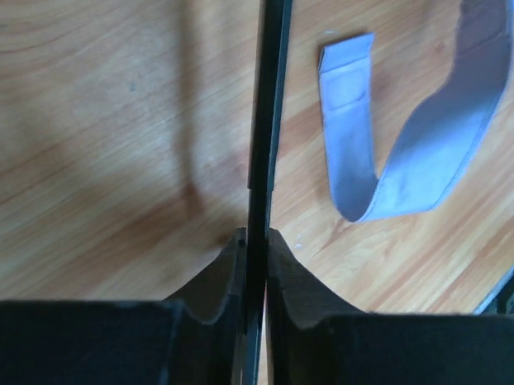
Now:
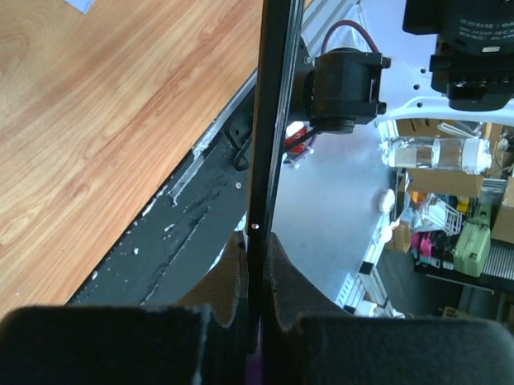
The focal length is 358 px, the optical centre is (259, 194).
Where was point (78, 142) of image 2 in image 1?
hidden
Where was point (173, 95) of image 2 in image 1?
[480, 265]
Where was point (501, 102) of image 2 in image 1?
moved
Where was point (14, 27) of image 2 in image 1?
hidden
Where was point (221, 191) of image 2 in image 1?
hidden
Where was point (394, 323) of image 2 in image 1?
on the gripper
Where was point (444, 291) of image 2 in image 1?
out of view
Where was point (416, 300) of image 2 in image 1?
out of view
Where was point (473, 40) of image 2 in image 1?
moved
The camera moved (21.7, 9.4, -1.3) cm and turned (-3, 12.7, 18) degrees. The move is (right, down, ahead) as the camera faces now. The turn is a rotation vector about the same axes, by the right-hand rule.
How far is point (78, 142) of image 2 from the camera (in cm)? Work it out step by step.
Same point in image 1: hidden, so can't triangulate
Estimated depth ~ 29.6 cm
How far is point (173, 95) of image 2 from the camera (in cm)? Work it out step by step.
Same point in image 1: (480, 265)
Lens distortion: small
Corrected for the turn = (480, 265) rotated by (3, -12.7, -18) degrees = (389, 187)
Shift in x = 389 - 173 = 216 px
Pixels from centre = 389 - 259 = 130 px
Depth = (focal length * move right - pixels from centre * move ahead) / shift = (358 * 21.7 - 130 * (-1.3)) / 216 = (7768.6 - (-169)) / 216 = 7937.6 / 216 = 36.7 cm
